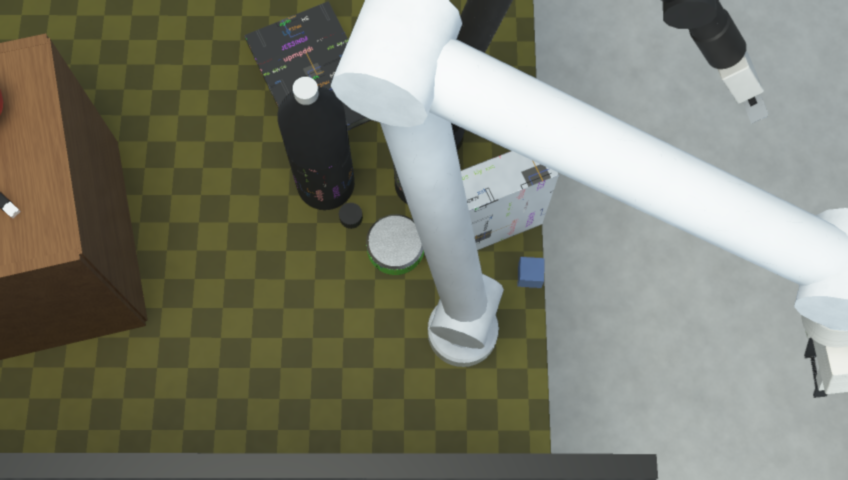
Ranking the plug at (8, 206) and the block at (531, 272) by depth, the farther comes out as the block.
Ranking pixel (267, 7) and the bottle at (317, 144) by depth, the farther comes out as pixel (267, 7).
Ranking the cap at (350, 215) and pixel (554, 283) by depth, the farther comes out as pixel (554, 283).
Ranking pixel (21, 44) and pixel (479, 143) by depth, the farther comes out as pixel (479, 143).
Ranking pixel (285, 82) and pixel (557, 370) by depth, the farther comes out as pixel (557, 370).
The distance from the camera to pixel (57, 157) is 1.24 metres.
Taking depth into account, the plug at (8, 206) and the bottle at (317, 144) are 0.38 metres apart.
